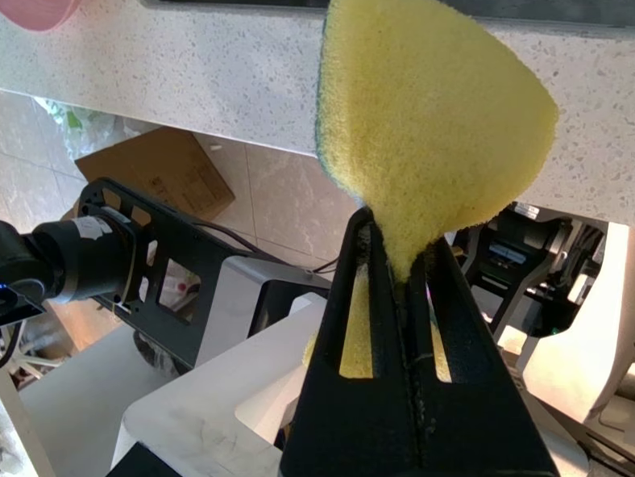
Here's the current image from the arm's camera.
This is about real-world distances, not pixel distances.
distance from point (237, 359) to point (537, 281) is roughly 819 millimetres
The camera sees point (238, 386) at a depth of 336 millimetres.
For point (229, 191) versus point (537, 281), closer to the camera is point (537, 281).
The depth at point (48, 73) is 544 millimetres.
